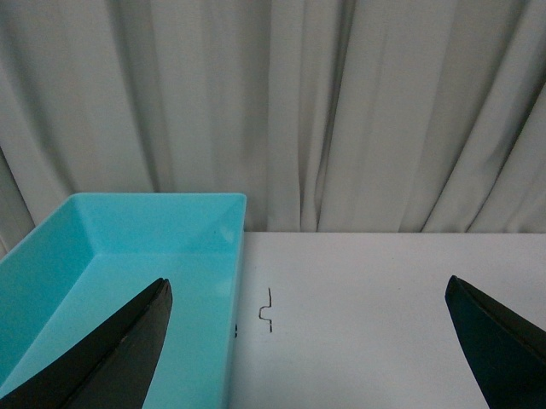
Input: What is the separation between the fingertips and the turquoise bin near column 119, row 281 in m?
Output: 0.429
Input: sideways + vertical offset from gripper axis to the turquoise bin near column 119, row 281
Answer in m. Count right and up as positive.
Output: [-0.217, -0.248]
